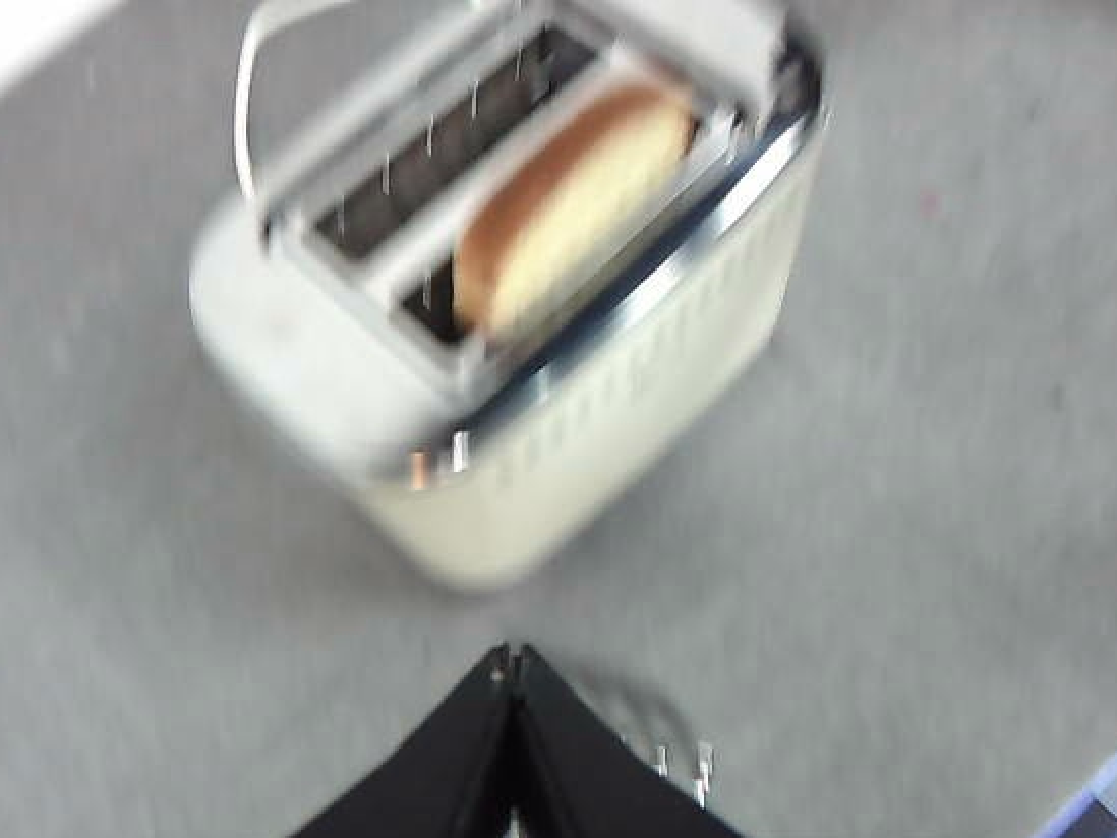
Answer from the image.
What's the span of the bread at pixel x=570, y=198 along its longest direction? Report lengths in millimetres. 123 mm
